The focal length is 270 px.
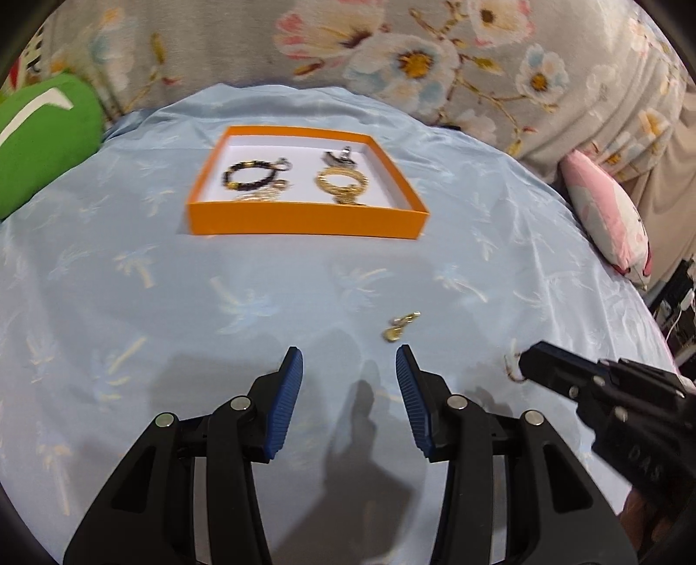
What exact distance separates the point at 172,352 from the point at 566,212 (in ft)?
2.505

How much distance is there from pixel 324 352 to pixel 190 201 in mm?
152

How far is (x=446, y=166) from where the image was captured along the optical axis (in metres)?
0.393

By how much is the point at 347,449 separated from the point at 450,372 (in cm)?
8.2

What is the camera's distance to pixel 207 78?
1.070 ft

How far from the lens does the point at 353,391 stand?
13.6cm

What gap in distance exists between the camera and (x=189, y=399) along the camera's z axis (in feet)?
0.360

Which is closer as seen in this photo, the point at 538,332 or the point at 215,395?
the point at 215,395

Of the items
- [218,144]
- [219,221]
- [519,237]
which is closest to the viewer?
[219,221]

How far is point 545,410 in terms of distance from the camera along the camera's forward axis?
142 millimetres

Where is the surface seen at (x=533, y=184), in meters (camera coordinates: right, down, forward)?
(0.460, -0.242, 0.515)

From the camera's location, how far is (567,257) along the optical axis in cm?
33.9

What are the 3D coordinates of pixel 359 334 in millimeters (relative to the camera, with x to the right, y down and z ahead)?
(7, 32, 163)

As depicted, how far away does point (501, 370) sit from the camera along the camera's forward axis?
6.42 inches

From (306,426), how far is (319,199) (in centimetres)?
21.1

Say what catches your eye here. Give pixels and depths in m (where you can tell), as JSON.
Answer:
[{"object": "pink pillow", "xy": [609, 222]}, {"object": "green cushion", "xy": [39, 135]}, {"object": "orange tray", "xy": [305, 224], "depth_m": 0.211}, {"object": "black bead bracelet", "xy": [249, 177]}, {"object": "small gold charm", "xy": [397, 331], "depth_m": 0.169}, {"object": "gold chain bracelet", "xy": [342, 183]}]

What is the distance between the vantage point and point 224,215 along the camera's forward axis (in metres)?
0.186

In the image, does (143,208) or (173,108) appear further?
(173,108)
